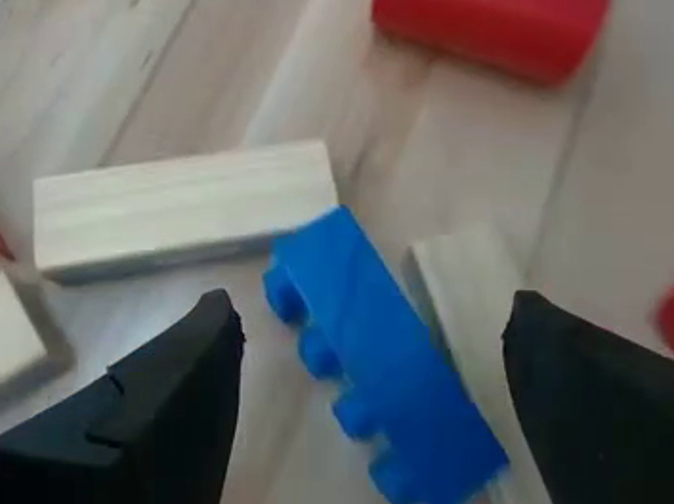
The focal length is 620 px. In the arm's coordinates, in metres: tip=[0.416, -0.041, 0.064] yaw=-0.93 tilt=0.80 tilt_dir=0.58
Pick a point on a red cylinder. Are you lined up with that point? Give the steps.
Red cylinder: pixel (470, 0)
Where the gripper would land if lowered vertically: (355, 352)
Error right in the image ≈ 0.034 m
Error up in the image ≈ 0.097 m
Image right, in the arm's axes = (cos(yaw), sin(yaw)) = (cos(-0.93), sin(-0.93)) = (0.598, -0.802)
Image up, in the arm's axes = (-sin(yaw), cos(yaw)) = (0.802, 0.598)
Move = error right × image right + error up × image up = 0.034 × (0.598, -0.802) + 0.097 × (0.802, 0.598) = (0.098, 0.031) m
Target = tip + move = (0.416, -0.041) + (0.098, 0.031) = (0.514, -0.010) m
Distance to move = √(0.098² + 0.031²) = 0.103 m
Lined up (within 0.02 m)? 0.103 ≥ 0.02, so no
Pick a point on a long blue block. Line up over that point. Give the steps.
Long blue block: pixel (331, 287)
Where the gripper would land if lowered vertically: (355, 352)
Error right in the image ≈ -0.005 m
Error up in the image ≈ 0.014 m
Image right, in the arm's axes = (cos(yaw), sin(yaw)) = (cos(-0.93), sin(-0.93)) = (0.598, -0.802)
Image up, in the arm's axes = (-sin(yaw), cos(yaw)) = (0.802, 0.598)
Move = error right × image right + error up × image up = -0.005 × (0.598, -0.802) + 0.014 × (0.802, 0.598) = (0.008, 0.012) m
Target = tip + move = (0.416, -0.041) + (0.008, 0.012) = (0.424, -0.029) m
Distance to move = √(0.008² + 0.012²) = 0.014 m
Lined up already (within 0.02 m)? 0.014 < 0.02, so yes
